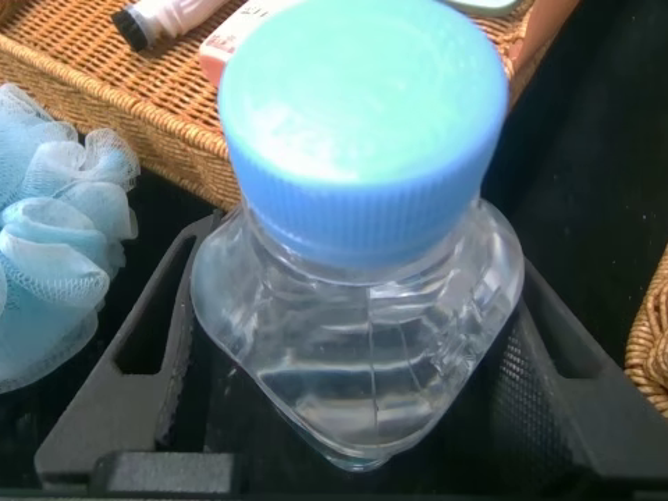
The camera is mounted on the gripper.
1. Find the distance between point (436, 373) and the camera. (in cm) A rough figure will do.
10 cm
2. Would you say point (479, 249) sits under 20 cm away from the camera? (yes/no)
Yes
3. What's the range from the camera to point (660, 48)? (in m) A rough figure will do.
0.27 m
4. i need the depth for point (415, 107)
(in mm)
70 mm
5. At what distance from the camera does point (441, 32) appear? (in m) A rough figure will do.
0.08 m
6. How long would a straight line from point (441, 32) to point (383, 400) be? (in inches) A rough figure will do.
3 in
